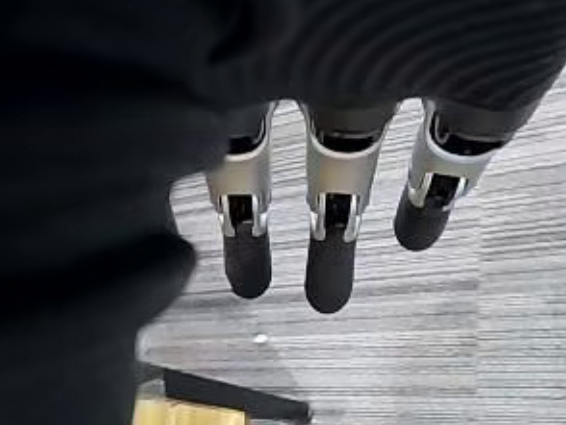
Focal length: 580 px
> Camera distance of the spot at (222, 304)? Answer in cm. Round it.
about 74 cm
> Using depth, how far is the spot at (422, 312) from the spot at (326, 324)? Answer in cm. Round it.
about 11 cm
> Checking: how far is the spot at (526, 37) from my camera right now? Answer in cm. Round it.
about 8 cm
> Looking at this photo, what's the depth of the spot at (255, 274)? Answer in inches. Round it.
about 6 in
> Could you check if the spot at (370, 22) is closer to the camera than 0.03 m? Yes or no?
no
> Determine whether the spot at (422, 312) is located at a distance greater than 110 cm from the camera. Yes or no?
no
